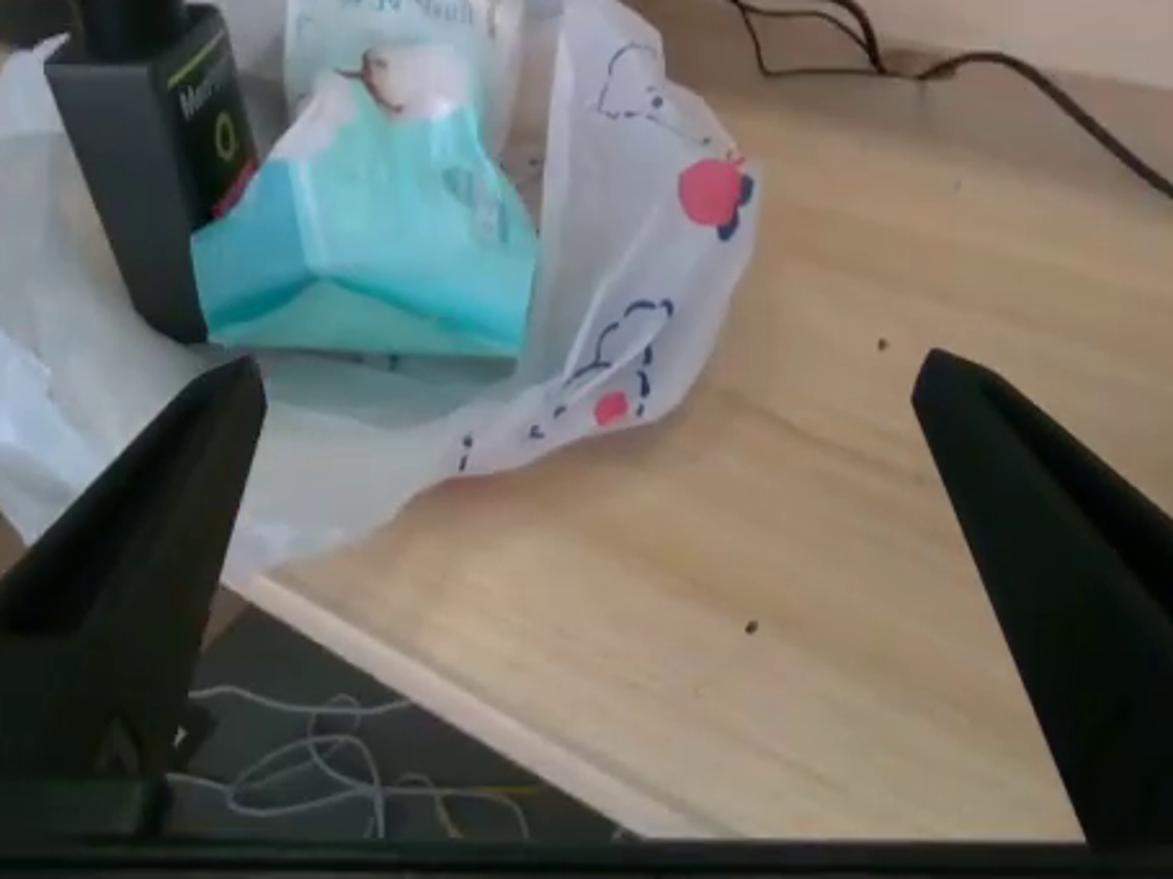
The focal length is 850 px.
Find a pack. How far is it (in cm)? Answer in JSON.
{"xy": [382, 222], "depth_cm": 23.7}
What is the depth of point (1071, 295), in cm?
31.2
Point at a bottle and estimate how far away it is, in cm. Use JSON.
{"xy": [158, 143], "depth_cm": 23.3}
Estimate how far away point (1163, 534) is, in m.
0.086
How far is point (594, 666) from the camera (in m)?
0.205
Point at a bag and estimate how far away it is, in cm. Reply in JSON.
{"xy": [565, 338], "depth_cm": 24.2}
